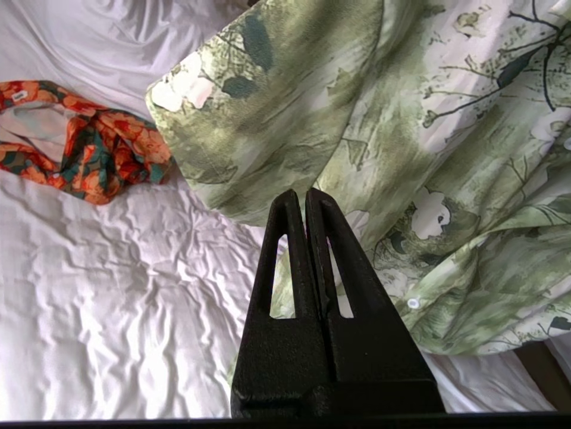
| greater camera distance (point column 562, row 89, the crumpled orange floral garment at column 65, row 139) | The crumpled orange floral garment at column 65, row 139. |
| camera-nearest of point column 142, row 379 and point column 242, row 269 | Point column 142, row 379. |
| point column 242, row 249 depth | 32 inches. |
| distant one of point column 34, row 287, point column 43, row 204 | Point column 43, row 204. |
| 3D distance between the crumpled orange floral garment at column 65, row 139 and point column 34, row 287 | 13 inches. |
